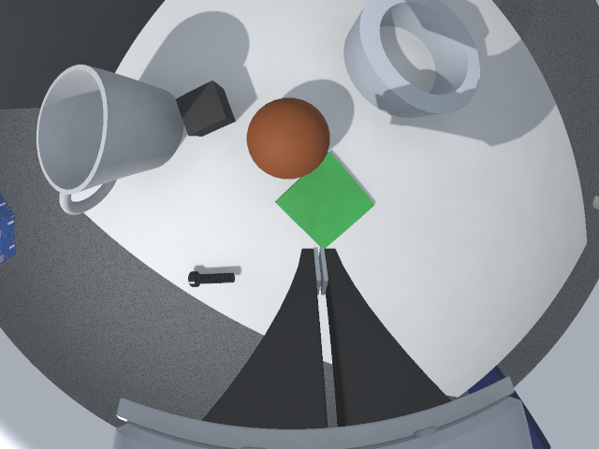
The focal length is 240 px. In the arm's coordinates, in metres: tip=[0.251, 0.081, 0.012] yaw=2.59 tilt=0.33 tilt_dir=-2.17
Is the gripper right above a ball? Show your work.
Ball: at (288, 138)
Going straight down, the gripper lands at: (301, 193)
Gap right in the picture ≈ -0.011 m
Gap up in the picture ≈ 0.043 m
Picture right, in the arm's axes = (cos(yaw), sin(yaw)) = (cos(2.59), sin(2.59)) = (-0.852, 0.524)
Picture up, in the arm's axes = (-sin(yaw), cos(yaw)) = (-0.524, -0.852)
Move = gap right × picture right + gap up × picture up = -0.011 × (-0.852, 0.524) + 0.043 × (-0.524, -0.852) = (-0.013, -0.042) m
New position = tip + move = (0.251, 0.081) + (-0.013, -0.042) = (0.238, 0.039) m
Length of the move = √((-0.013)² + (-0.042)²) = 0.044 m
Lined up (within 0.02 m)? 0.044 ≥ 0.02, so no
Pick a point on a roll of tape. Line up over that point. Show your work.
Roll of tape: at (438, 40)
Going straight down, the gripper lands at: (301, 193)
Gap right in the picture ≈ 0.113 m
Gap up in the picture ≈ 0.146 m
Picture right, in the arm's axes = (cos(yaw), sin(yaw)) = (cos(2.59), sin(2.59)) = (-0.852, 0.524)
Picture up, in the arm's axes = (-sin(yaw), cos(yaw)) = (-0.524, -0.852)
Move = gap right × picture right + gap up × picture up = 0.113 × (-0.852, 0.524) + 0.146 × (-0.524, -0.852) = (-0.173, -0.065) m
New position = tip + move = (0.251, 0.081) + (-0.173, -0.065) = (0.078, 0.016) m
Length of the move = √((-0.173)² + (-0.065)²) = 0.185 m
Lined up already (within 0.02 m)? 0.185 ≥ 0.02, so no
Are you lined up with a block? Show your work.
Block: at (205, 109)
Going straight down, the gripper lands at: (301, 193)
Gap right in the picture ≈ -0.070 m
Gap up in the picture ≈ 0.066 m
Picture right, in the arm's axes = (cos(yaw), sin(yaw)) = (cos(2.59), sin(2.59)) = (-0.852, 0.524)
Picture up, in the arm's axes = (-sin(yaw), cos(yaw)) = (-0.524, -0.852)
Move = gap right × picture right + gap up × picture up = -0.070 × (-0.852, 0.524) + 0.066 × (-0.524, -0.852) = (0.025, -0.093) m
New position = tip + move = (0.251, 0.081) + (0.025, -0.093) = (0.276, -0.012) m
Length of the move = √(0.025² + (-0.093)²) = 0.096 m
Lined up (within 0.02 m)? 0.096 ≥ 0.02, so no
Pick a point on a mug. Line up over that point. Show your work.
Mug: at (126, 135)
Going straight down, the gripper lands at: (301, 193)
Gap right in the picture ≈ -0.102 m
Gap up in the picture ≈ 0.051 m
Picture right, in the arm's axes = (cos(yaw), sin(yaw)) = (cos(2.59), sin(2.59)) = (-0.852, 0.524)
Picture up, in the arm's axes = (-sin(yaw), cos(yaw)) = (-0.524, -0.852)
Move = gap right × picture right + gap up × picture up = -0.102 × (-0.852, 0.524) + 0.051 × (-0.524, -0.852) = (0.060, -0.097) m
New position = tip + move = (0.251, 0.081) + (0.060, -0.097) = (0.311, -0.016) m
Length of the move = √(0.060² + (-0.097)²) = 0.114 m
Lined up already (within 0.02 m)? 0.114 ≥ 0.02, so no
